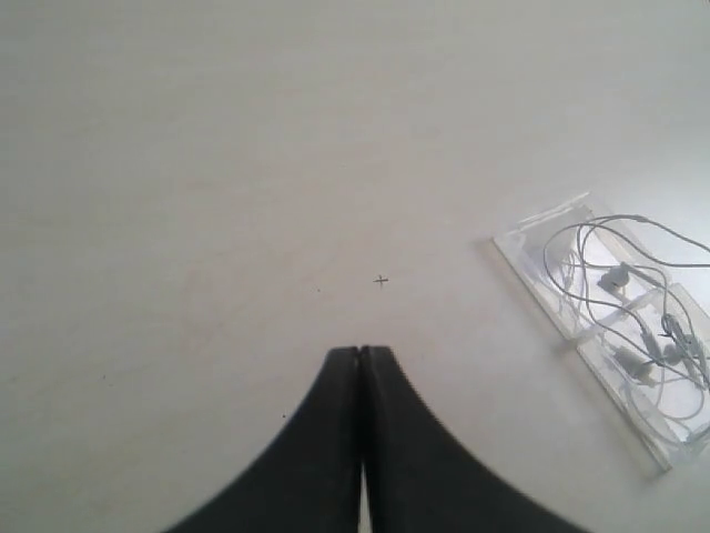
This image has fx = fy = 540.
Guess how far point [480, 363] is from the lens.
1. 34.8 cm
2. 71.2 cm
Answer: 1
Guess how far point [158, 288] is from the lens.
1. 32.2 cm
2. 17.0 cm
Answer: 1
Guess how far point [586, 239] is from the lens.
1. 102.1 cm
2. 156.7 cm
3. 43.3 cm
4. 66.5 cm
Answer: 3
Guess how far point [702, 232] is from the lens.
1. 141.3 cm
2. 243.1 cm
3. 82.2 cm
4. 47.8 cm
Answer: 4
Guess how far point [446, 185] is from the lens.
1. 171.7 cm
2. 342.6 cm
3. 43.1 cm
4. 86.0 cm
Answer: 3
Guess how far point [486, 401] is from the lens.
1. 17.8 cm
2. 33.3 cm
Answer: 2
